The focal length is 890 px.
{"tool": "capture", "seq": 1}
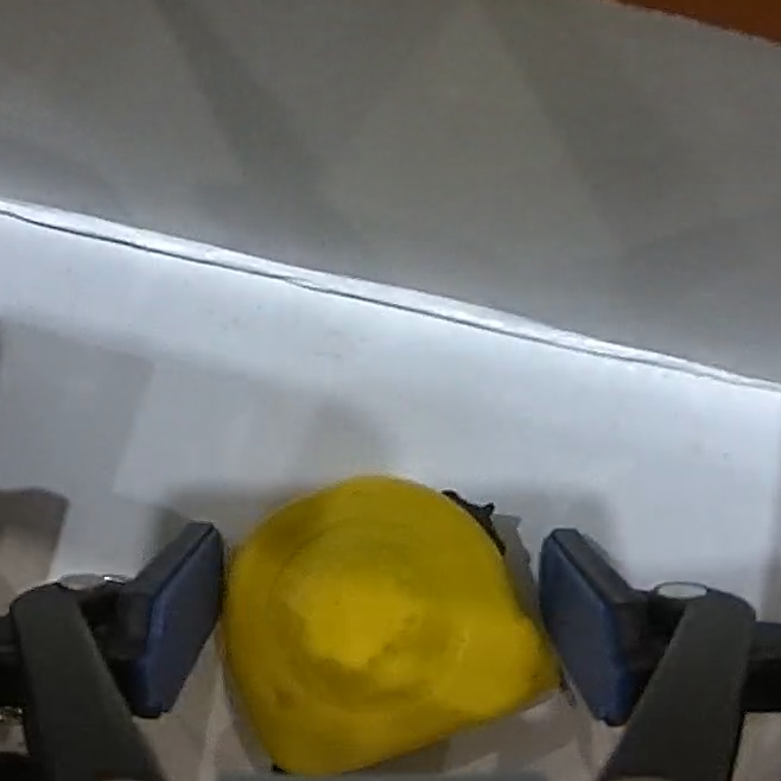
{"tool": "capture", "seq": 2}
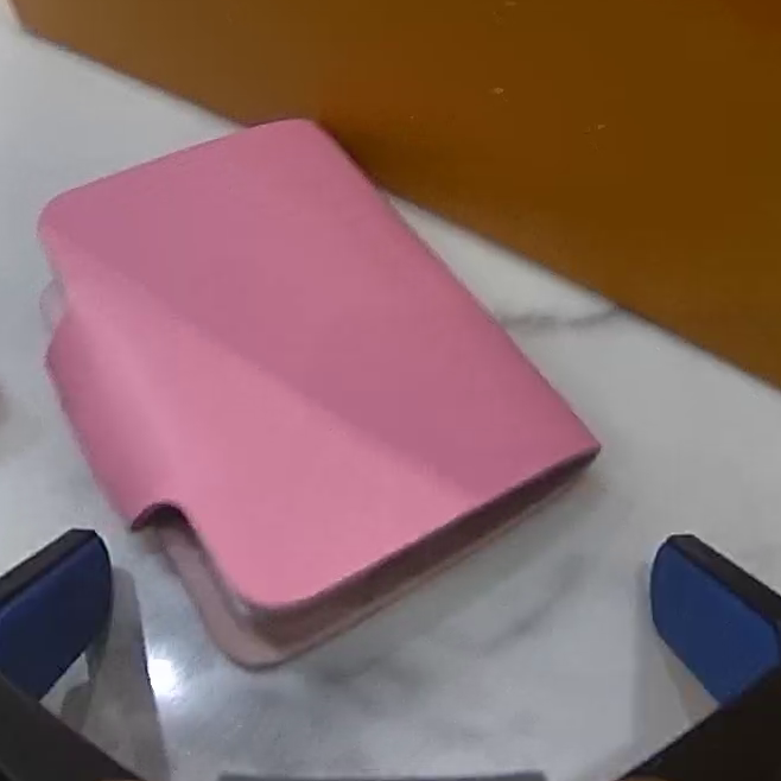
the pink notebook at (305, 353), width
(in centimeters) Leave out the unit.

7.5

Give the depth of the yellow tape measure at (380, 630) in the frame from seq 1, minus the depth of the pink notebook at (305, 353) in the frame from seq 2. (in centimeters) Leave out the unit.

-2.6

